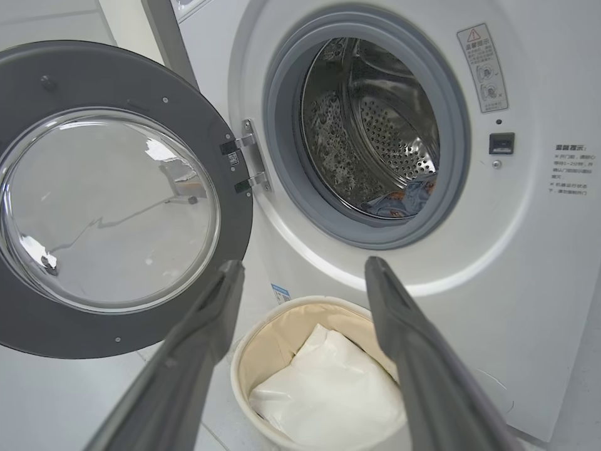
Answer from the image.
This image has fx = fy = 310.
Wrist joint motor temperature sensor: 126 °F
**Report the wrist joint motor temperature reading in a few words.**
126 °F

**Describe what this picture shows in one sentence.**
A gripper's two fingers reach toward a white front-loading washing machine with its round door open, some bluish fabric in the drum, and a round cream basket holding white material below it.

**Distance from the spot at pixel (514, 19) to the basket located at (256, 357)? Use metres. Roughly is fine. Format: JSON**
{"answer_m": 0.59}

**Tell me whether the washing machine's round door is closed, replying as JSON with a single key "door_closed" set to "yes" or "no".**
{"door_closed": "no"}

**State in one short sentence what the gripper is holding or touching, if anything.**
The gripper doesn't appear to be holding anything.

